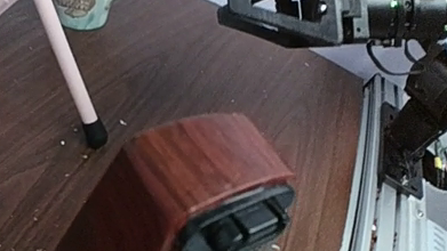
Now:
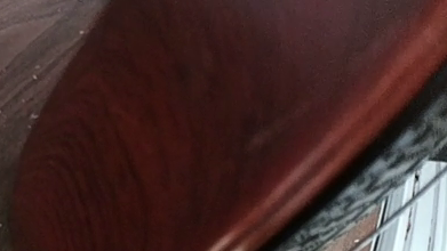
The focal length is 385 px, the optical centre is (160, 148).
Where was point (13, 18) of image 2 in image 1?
[12, 170]
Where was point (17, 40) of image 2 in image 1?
[18, 189]
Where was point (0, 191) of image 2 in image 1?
out of view
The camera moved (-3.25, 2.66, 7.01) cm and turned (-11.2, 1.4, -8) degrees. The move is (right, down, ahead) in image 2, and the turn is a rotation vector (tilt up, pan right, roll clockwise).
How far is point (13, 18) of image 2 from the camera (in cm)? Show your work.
Match in image 1: (12, 170)
Lens distortion: too large to triangulate
Depth ≈ 23.2 cm
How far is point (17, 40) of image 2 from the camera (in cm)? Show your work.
Match in image 1: (18, 189)
Lens distortion: too large to triangulate
Depth ≈ 22.3 cm
